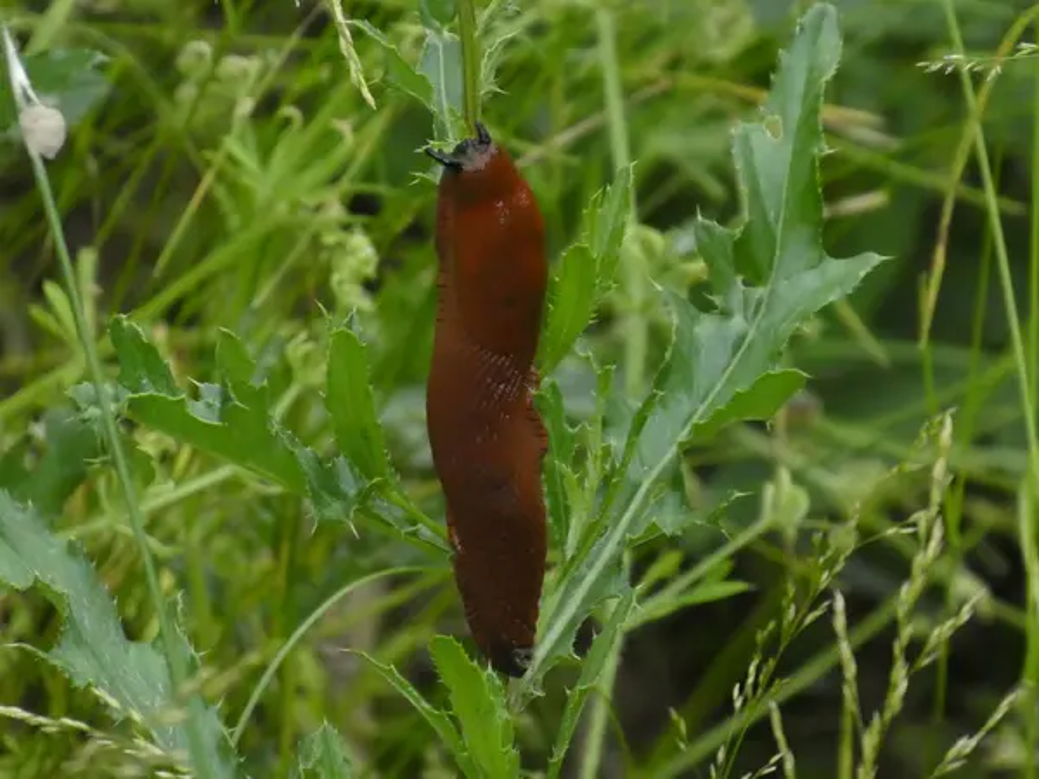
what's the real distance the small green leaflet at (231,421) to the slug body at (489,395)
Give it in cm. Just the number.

5.4

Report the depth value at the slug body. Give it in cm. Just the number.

46.9

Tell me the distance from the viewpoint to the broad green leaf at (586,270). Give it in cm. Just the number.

48.1

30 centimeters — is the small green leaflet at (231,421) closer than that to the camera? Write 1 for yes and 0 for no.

0

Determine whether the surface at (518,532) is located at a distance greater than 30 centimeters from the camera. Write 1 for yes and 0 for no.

1

